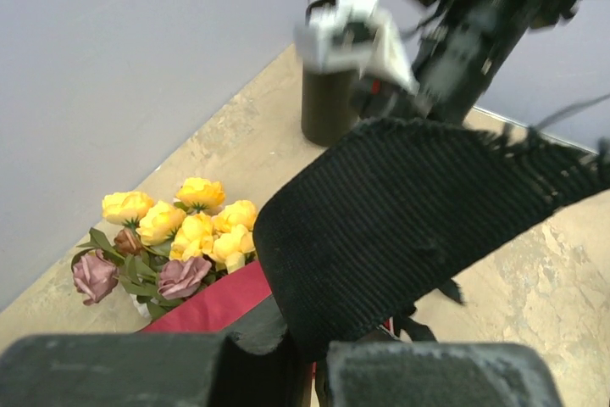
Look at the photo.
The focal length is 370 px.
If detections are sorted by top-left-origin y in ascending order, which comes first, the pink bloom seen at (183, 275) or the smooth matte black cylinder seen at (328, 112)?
the smooth matte black cylinder
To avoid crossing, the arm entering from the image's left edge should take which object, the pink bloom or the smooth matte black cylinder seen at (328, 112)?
the pink bloom
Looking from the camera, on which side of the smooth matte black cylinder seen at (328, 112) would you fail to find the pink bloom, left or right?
right
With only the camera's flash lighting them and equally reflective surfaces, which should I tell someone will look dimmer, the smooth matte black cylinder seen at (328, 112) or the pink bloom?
the smooth matte black cylinder
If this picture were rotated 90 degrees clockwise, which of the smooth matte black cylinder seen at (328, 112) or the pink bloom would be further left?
the pink bloom
